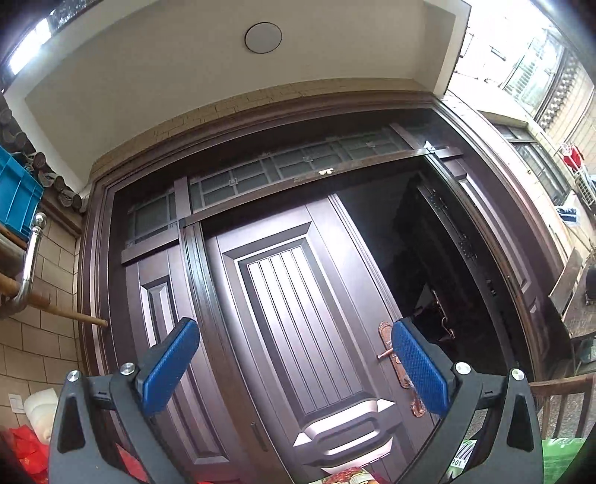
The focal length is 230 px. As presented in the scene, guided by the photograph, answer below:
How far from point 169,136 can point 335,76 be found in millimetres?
1586

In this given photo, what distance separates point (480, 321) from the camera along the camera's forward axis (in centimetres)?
123.9

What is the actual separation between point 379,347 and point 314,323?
33.5cm

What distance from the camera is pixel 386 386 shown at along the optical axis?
2.896 feet

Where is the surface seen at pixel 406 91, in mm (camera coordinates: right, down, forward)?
(1114, -1610, 1675)

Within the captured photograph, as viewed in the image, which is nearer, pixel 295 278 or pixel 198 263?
pixel 198 263

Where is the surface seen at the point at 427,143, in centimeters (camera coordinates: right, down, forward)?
(112.7, -93.0, 157.5)

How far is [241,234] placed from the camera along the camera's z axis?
4.003 ft

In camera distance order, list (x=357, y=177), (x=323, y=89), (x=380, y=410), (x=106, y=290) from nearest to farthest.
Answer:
1. (x=380, y=410)
2. (x=106, y=290)
3. (x=357, y=177)
4. (x=323, y=89)

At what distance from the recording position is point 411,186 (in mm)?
1599

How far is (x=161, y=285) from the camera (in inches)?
43.69

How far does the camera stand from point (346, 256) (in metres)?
1.155

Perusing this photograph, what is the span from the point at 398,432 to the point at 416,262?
1648 millimetres

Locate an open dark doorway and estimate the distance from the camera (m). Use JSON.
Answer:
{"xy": [440, 260], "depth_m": 1.606}

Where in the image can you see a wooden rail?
[558, 383]

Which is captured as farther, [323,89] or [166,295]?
[323,89]

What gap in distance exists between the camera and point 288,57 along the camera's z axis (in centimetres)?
140.1

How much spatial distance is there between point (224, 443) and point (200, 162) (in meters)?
1.649

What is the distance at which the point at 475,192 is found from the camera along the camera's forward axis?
1.364 metres
